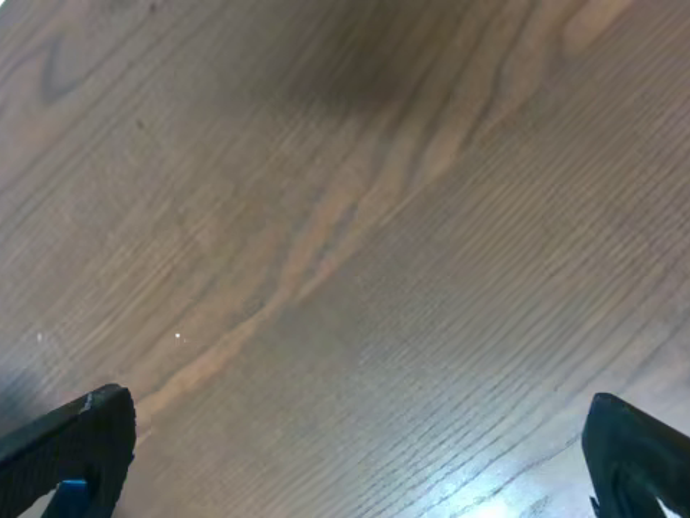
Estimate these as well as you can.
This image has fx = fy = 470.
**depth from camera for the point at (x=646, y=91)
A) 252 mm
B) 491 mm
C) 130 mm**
A

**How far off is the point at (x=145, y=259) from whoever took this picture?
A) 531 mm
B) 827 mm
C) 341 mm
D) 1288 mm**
C

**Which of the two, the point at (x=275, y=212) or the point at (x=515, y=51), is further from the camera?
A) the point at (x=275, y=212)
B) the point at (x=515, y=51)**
A

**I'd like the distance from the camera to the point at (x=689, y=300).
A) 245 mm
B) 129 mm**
A

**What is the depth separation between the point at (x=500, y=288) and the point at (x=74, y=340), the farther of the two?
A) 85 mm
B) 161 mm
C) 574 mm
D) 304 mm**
A

